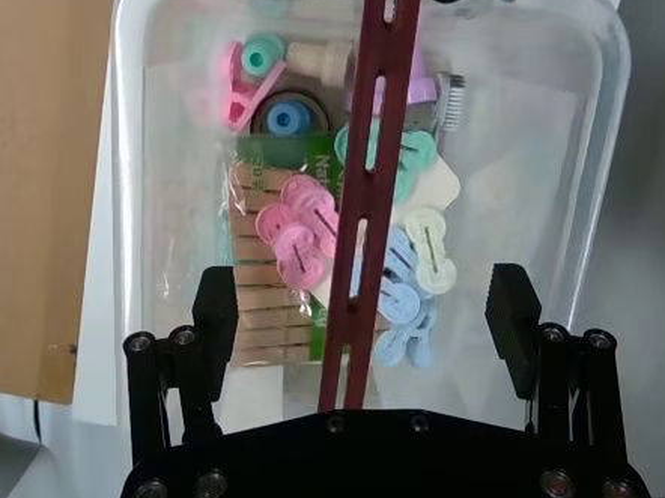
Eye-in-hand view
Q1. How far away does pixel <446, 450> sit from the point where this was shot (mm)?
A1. 119

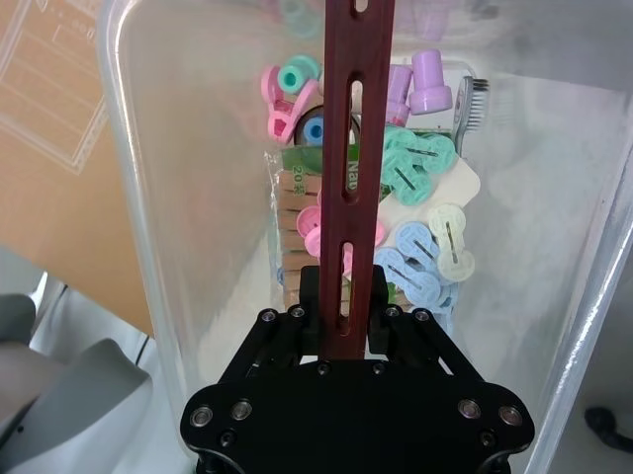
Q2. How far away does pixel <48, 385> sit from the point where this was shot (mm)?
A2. 471

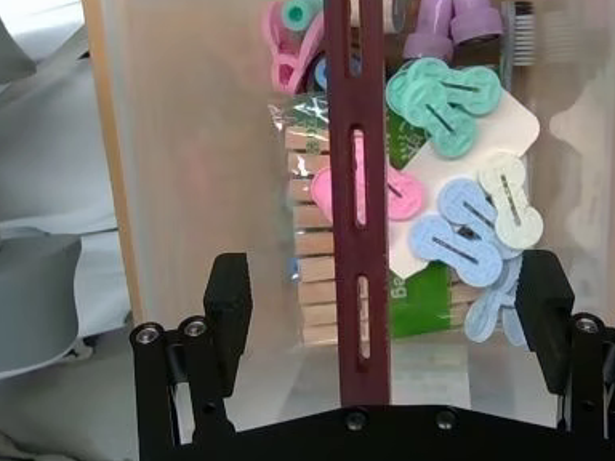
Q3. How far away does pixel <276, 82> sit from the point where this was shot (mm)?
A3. 354

